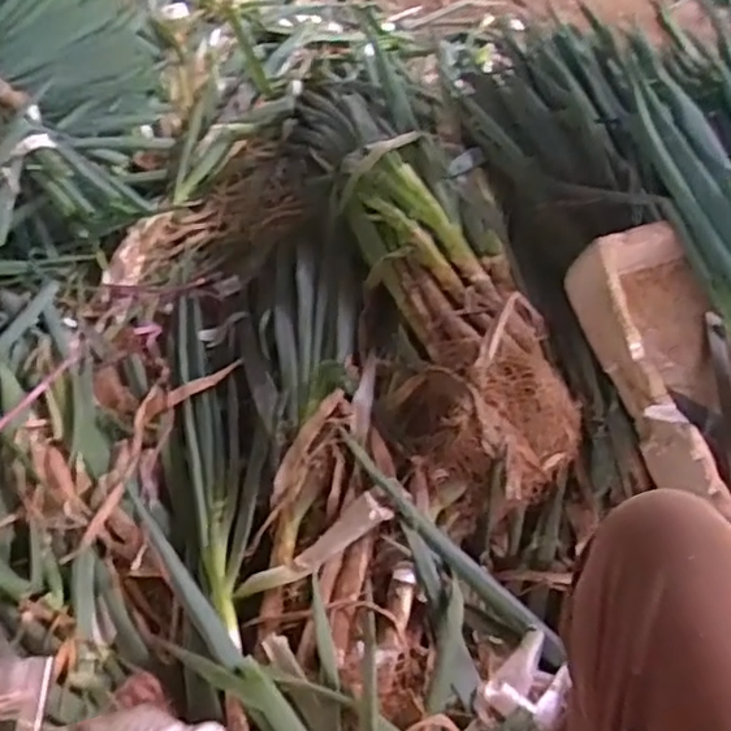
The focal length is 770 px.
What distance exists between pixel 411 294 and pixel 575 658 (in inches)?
20.63

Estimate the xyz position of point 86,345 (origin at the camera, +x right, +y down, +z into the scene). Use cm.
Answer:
(-40.1, -2.9, 110.3)

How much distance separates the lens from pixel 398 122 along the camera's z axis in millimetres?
1120

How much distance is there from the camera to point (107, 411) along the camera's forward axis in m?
1.04

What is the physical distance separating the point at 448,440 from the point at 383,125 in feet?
1.67

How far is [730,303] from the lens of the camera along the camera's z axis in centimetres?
78.8

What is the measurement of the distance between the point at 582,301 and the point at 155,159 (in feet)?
2.44

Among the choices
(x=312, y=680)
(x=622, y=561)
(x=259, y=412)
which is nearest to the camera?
(x=622, y=561)

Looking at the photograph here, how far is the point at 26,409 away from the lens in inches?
40.12

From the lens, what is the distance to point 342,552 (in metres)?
0.84

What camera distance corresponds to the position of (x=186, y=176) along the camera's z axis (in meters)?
1.23

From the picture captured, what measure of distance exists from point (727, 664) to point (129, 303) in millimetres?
944

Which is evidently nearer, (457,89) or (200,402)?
(200,402)

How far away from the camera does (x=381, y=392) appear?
964 mm

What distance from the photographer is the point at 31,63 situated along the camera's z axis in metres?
1.19

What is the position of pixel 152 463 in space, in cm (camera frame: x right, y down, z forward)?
(-27.6, 12.8, 99.7)

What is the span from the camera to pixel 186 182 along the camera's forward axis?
1.23 m

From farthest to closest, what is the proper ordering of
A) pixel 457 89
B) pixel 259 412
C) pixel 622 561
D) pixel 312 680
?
pixel 457 89 → pixel 259 412 → pixel 312 680 → pixel 622 561

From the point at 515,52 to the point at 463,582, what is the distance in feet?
2.37

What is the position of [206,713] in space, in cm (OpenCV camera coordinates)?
(-16.6, 36.3, 80.0)

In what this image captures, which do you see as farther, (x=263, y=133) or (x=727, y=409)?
(x=263, y=133)

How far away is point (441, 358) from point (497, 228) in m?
0.22

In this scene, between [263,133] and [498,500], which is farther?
[263,133]
